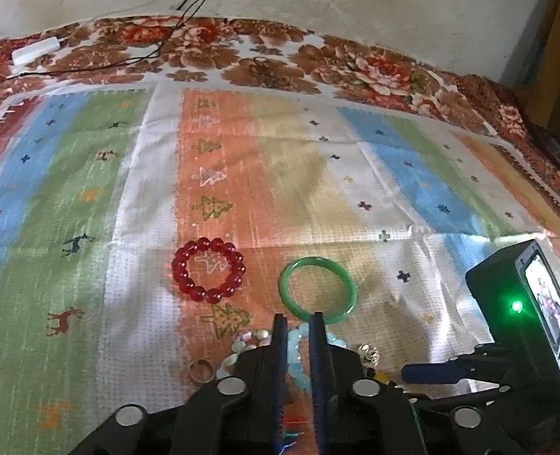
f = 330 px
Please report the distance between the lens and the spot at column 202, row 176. 398 mm
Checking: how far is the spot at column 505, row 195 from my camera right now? 571 mm
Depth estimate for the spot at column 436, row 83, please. 903 mm
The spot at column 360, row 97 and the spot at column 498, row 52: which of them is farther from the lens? The spot at column 498, row 52
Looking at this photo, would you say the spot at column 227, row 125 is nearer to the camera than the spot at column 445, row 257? No
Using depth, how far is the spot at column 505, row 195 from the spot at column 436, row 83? 520 mm
